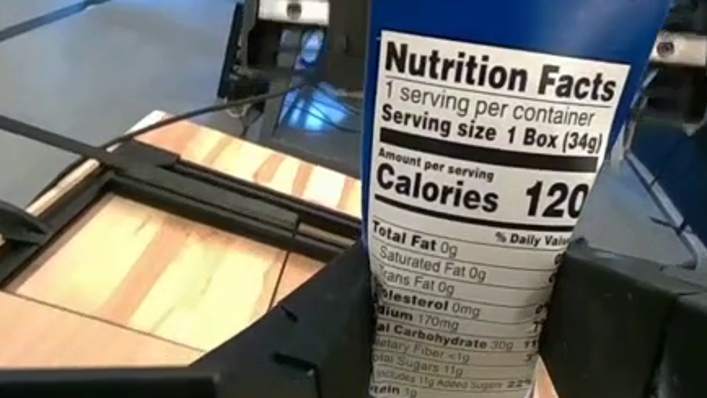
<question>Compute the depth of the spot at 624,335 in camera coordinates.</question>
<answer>Maybe 6.3 centimeters.</answer>
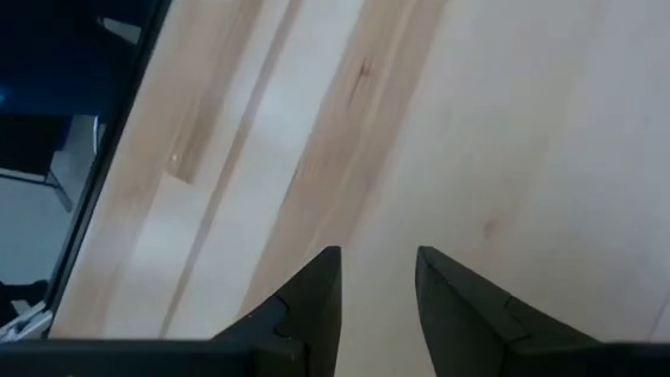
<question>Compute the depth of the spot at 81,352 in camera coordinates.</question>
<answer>Maybe 3.3 centimeters.</answer>
